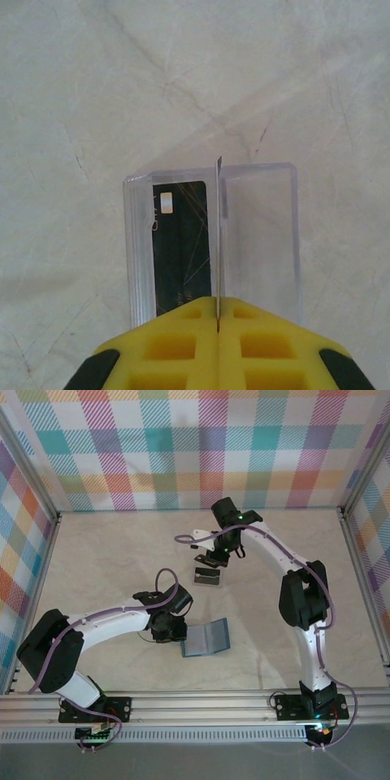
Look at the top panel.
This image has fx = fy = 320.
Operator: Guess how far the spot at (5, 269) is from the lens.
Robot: 19.1 cm or so.
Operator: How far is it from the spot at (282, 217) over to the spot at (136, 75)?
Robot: roughly 12.8 cm
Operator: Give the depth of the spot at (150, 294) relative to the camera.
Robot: Approximately 18.9 cm.
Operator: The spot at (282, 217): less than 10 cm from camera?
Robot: no
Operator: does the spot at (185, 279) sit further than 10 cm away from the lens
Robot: yes
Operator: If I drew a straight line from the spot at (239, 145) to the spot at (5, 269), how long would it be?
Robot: 15.8 cm or so.
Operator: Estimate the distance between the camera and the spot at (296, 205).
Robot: The depth is 20.4 cm.
